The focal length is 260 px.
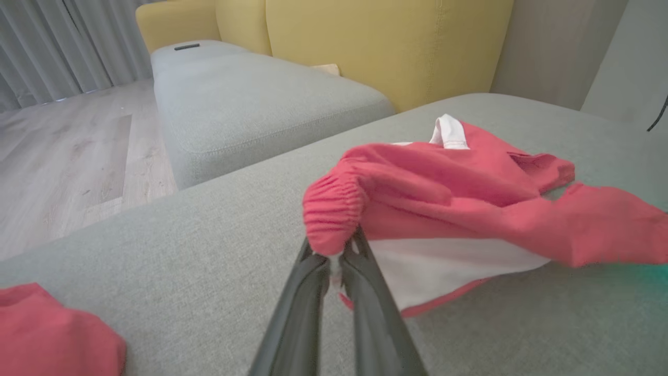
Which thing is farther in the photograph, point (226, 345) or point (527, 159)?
point (527, 159)

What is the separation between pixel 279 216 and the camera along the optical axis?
24.8 centimetres

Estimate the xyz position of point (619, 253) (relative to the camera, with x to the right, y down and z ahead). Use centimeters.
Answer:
(17.0, 3.2, 14.3)

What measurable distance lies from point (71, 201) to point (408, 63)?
4.413 ft

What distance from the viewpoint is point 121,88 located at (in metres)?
2.569

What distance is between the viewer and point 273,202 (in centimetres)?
26.8

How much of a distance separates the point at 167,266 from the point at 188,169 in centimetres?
34.8

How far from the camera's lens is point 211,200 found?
29.0 cm

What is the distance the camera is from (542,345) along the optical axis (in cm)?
15.0

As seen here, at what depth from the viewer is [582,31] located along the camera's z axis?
573mm

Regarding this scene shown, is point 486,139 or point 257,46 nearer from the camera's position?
point 486,139

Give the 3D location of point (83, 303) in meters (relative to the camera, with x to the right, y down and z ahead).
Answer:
(-0.195, 0.081, 0.188)

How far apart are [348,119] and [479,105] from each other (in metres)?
0.279

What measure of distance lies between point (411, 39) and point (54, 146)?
82.10 inches

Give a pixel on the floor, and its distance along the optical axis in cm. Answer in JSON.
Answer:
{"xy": [67, 157], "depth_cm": 132.4}

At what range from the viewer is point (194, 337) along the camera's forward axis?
0.532 ft

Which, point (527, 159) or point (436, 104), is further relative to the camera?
point (436, 104)

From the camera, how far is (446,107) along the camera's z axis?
48.3 centimetres

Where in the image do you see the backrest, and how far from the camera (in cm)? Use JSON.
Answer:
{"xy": [386, 47], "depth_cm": 69.7}
